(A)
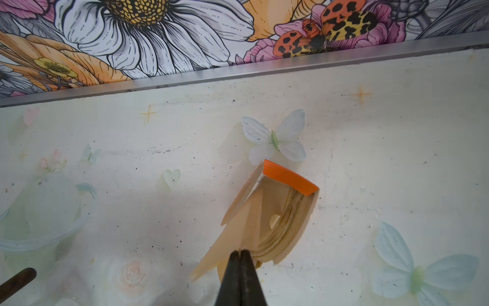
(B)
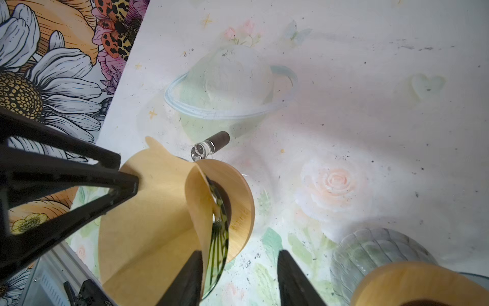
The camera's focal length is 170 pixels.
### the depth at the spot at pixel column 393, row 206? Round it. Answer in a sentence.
Seen from the camera, the spot at pixel column 393, row 206 lies at a depth of 22 centimeters.

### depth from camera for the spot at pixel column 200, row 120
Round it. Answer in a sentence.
The spot at pixel column 200, row 120 sits 34 centimeters from the camera.

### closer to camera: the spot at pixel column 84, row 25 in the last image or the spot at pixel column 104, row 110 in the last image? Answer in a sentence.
Looking at the spot at pixel column 84, row 25 in the last image and the spot at pixel column 104, row 110 in the last image, what sits nearer the lens is the spot at pixel column 84, row 25 in the last image.

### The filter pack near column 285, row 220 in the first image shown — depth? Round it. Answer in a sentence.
Seen from the camera, the filter pack near column 285, row 220 in the first image shown lies at a depth of 17 centimeters.

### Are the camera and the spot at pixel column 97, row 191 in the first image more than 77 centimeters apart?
No

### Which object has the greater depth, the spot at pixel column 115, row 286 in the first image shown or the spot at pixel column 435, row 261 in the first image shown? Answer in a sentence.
Comparing the spot at pixel column 115, row 286 in the first image shown with the spot at pixel column 435, row 261 in the first image shown, the object at greater depth is the spot at pixel column 115, row 286 in the first image shown.

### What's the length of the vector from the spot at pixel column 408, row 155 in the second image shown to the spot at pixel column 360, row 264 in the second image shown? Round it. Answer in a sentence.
As the crow flies, the spot at pixel column 408, row 155 in the second image shown to the spot at pixel column 360, row 264 in the second image shown is 15 centimeters.

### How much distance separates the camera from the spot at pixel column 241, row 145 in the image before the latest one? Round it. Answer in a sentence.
Looking through the camera, the spot at pixel column 241, row 145 in the image before the latest one is about 29 centimeters away.

